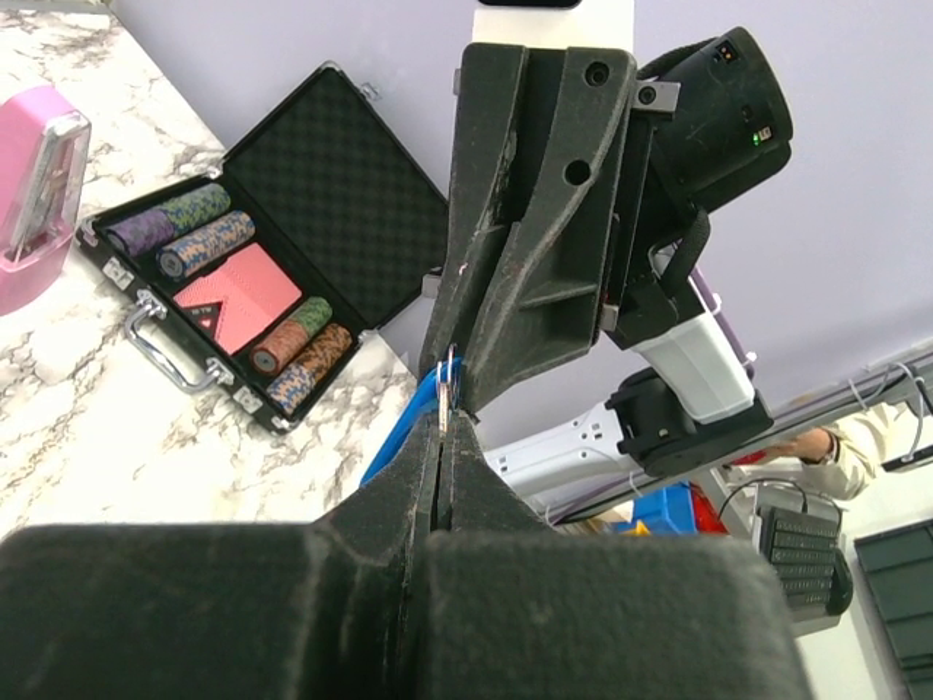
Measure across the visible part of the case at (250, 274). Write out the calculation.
True size: about 40.4 cm
Endpoints: (147, 357), (406, 151)
Size in pixels = sqrt((406 - 147)^2 + (357 - 151)^2) = 331 px
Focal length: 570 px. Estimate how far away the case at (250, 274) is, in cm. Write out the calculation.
Distance = focal length * true size / size in pixels = 570 * 40.4 / 331 = 69.6 cm
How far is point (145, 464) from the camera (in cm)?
53.5
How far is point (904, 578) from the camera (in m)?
2.23
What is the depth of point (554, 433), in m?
0.59
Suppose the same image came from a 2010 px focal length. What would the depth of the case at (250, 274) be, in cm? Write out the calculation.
Distance = focal length * true size / size in pixels = 2010 * 40.4 / 331 = 245.3 cm
